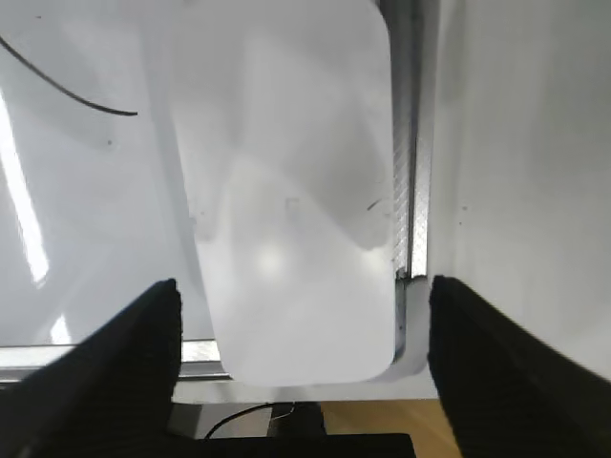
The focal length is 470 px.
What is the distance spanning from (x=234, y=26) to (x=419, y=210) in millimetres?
91

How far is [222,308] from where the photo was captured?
150 millimetres

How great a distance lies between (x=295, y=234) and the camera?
138 mm

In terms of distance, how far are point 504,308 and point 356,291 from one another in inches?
3.40

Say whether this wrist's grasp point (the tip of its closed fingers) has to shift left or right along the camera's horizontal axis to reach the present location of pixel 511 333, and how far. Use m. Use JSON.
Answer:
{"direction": "right", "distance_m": 0.040}

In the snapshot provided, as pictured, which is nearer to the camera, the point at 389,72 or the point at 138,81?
the point at 389,72

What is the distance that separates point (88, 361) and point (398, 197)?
115 millimetres

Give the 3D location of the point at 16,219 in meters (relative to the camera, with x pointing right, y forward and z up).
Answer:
(-0.108, 0.176, -0.003)

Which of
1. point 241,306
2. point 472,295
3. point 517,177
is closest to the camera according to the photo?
point 472,295

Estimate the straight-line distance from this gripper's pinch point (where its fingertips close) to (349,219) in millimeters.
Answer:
31

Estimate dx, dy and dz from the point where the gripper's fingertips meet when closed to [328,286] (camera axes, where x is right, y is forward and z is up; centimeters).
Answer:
(0.8, 2.4, 0.2)

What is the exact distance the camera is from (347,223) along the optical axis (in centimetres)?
13.7

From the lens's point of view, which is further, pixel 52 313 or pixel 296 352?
pixel 52 313

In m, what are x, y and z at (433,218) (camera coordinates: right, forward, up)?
(0.049, 0.183, -0.003)

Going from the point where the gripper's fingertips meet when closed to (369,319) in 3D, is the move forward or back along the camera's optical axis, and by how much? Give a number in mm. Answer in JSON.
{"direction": "forward", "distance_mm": 30}

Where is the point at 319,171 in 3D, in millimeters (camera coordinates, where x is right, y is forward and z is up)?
(3, 131, 11)

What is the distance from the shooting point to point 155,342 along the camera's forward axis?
0.332 ft

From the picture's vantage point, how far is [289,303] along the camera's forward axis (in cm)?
14.8

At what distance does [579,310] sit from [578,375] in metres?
0.141

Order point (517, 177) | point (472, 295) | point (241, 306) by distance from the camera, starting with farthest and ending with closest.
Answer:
point (517, 177), point (241, 306), point (472, 295)

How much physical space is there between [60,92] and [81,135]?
1.5cm

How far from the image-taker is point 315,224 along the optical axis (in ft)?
0.449

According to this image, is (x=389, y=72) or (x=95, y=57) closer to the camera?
(x=389, y=72)

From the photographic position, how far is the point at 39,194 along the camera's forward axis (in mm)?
171

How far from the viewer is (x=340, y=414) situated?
0.749 feet

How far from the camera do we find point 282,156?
13.1 centimetres

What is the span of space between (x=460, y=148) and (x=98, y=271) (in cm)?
14.5
